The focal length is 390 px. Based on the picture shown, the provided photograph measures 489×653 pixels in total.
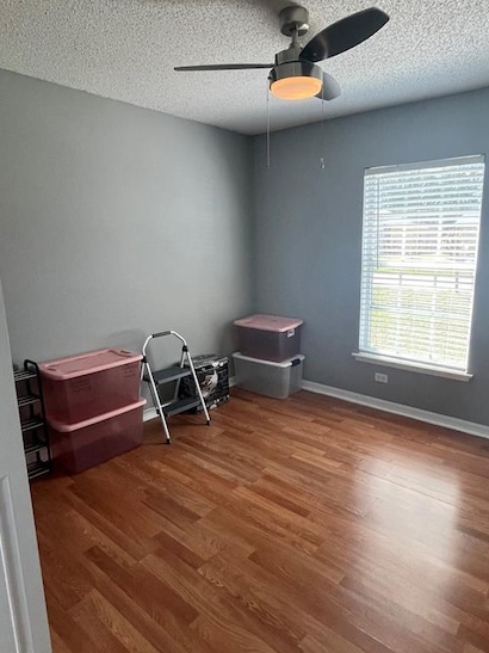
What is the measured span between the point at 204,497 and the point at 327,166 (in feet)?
9.41

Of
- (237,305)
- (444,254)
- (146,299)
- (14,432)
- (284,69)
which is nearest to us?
(14,432)

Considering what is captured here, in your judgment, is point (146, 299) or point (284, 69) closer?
point (284, 69)

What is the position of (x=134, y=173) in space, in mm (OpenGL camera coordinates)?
(-851, 1218, -3155)

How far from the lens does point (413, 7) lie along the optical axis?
65.7 inches

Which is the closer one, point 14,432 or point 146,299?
point 14,432

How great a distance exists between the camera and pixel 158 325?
3.50m

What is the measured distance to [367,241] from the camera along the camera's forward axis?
329cm

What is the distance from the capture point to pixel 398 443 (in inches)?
110

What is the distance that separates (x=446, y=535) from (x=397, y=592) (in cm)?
48

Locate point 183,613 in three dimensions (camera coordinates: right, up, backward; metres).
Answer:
(-0.24, -1.17, -1.62)

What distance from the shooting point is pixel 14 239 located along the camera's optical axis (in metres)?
2.64

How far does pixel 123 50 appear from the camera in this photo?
85.0 inches

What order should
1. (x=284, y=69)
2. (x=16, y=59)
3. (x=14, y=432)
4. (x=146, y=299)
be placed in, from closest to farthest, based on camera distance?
(x=14, y=432), (x=284, y=69), (x=16, y=59), (x=146, y=299)

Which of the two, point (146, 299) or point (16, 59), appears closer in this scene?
point (16, 59)

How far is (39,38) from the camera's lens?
6.81ft

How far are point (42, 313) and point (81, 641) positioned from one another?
195 centimetres

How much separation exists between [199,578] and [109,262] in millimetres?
2267

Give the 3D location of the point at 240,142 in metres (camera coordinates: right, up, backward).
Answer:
(-0.01, 1.85, -3.87)

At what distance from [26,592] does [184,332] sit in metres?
2.53

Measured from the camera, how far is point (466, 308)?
280 centimetres

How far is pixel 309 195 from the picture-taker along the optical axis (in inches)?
142

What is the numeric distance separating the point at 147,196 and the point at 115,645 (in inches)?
113
